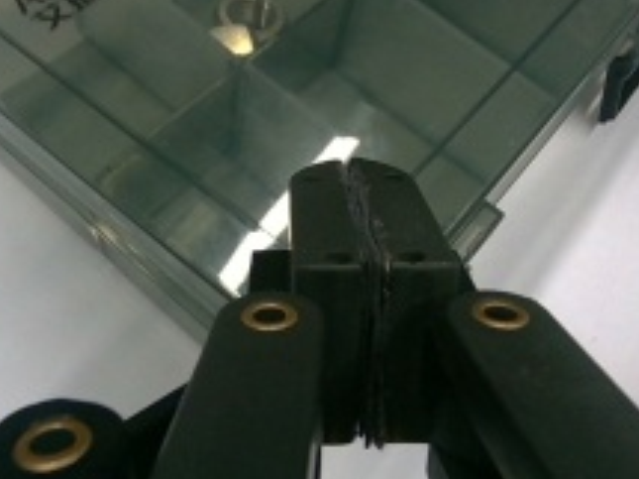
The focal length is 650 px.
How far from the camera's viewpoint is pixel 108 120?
141 millimetres

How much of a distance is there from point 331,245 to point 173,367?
86mm

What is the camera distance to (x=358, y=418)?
0.288 feet

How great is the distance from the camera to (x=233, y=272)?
13.0 centimetres

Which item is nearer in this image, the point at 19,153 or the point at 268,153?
the point at 19,153

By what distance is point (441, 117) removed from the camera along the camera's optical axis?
19.4 cm

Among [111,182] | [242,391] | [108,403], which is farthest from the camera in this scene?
[108,403]

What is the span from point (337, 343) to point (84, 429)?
1.36 inches

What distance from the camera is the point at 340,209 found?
0.100 m

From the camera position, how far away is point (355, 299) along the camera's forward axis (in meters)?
0.084

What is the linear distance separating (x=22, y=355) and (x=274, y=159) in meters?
0.080

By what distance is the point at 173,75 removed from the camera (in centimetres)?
15.3

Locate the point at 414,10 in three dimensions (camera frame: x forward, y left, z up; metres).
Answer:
(0.172, -0.025, 0.061)

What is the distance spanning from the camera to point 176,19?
15.8 centimetres

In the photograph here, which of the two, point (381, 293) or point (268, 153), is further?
point (268, 153)

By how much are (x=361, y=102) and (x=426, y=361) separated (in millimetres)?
131

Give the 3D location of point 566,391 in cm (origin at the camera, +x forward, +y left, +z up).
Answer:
(6.6, -2.5, -1.5)
